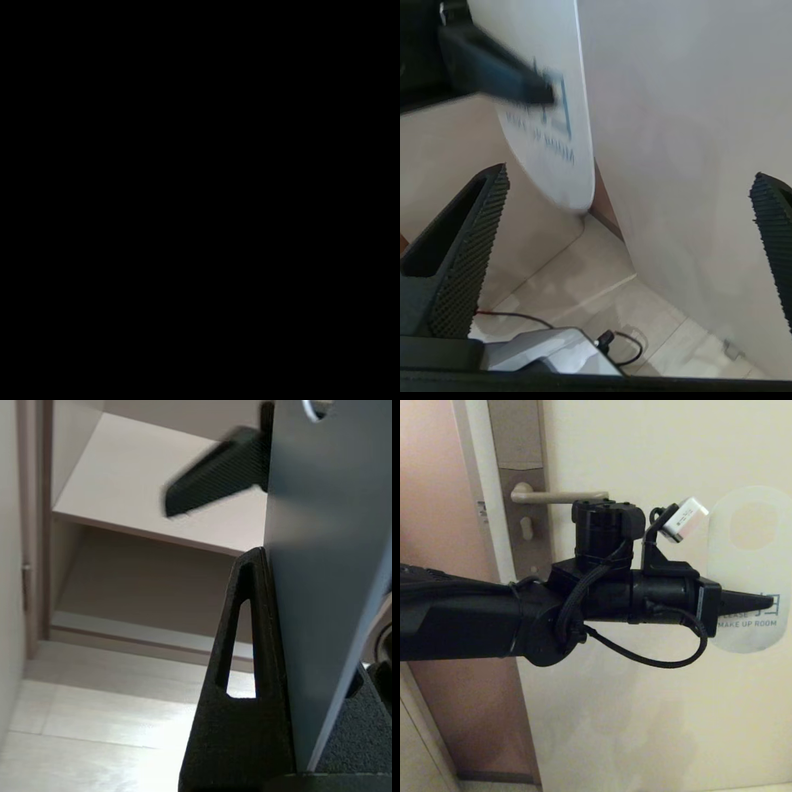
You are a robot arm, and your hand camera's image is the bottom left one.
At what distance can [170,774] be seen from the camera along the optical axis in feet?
3.206

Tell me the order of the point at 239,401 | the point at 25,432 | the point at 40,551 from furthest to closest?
the point at 239,401 > the point at 40,551 > the point at 25,432

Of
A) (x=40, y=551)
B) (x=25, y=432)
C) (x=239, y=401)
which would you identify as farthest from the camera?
(x=239, y=401)

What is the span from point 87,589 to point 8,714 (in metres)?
0.362

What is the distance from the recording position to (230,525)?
0.977m

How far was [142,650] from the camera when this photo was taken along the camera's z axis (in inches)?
44.65

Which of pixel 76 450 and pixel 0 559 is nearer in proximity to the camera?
pixel 0 559

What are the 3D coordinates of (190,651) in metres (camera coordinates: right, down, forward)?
(-0.010, 0.140, 1.142)

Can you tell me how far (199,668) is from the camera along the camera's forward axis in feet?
3.820

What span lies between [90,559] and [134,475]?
1.072 feet

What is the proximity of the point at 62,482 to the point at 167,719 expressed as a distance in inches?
22.65

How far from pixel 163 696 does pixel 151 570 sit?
0.371m

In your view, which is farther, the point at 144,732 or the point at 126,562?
the point at 126,562

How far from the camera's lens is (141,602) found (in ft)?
3.923

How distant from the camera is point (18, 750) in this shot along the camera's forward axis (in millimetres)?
939

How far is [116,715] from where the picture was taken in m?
1.034

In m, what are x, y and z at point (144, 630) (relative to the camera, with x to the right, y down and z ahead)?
(-0.127, 0.086, 1.137)

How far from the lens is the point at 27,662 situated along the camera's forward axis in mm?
1067

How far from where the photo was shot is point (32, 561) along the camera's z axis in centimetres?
88.4

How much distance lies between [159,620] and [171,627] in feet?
0.122

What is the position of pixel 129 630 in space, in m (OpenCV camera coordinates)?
(-0.162, 0.086, 1.127)

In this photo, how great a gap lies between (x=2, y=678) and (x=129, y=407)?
0.742 m

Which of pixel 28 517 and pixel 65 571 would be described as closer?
pixel 28 517
